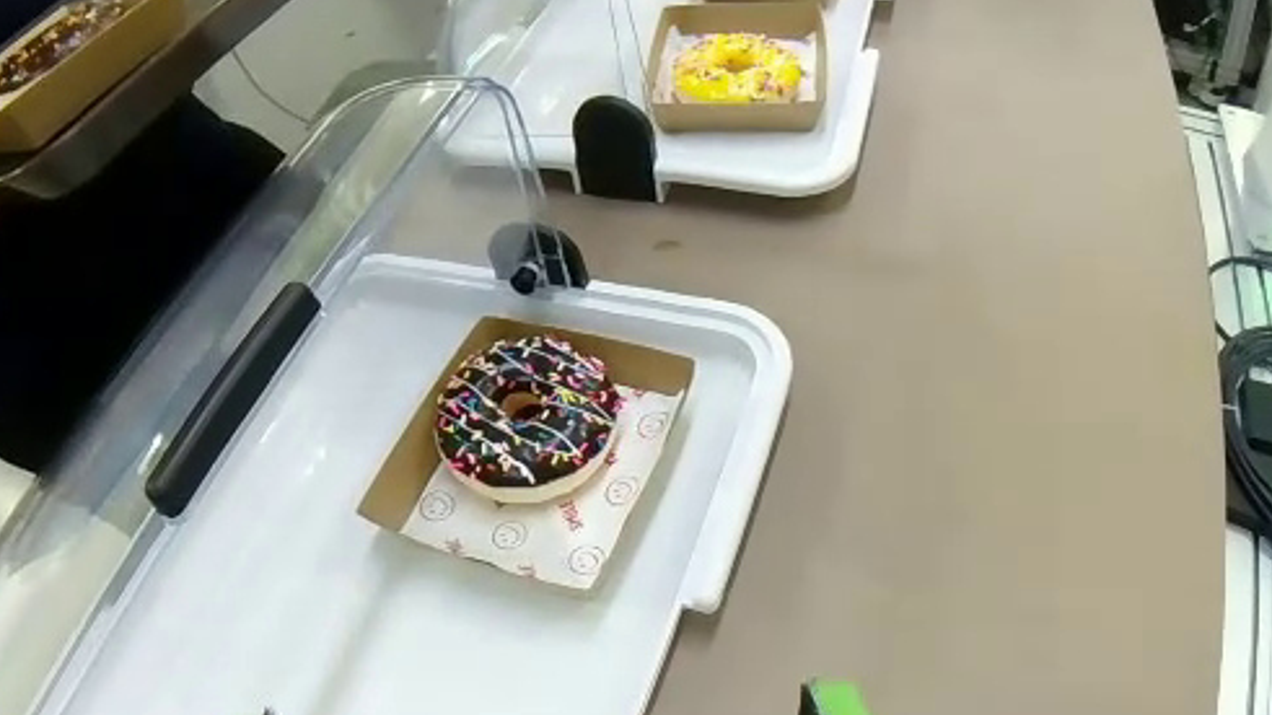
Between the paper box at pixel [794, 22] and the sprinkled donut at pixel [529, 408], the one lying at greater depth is the paper box.
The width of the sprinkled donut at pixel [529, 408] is 0.091m.
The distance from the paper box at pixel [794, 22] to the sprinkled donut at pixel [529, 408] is 0.429m.
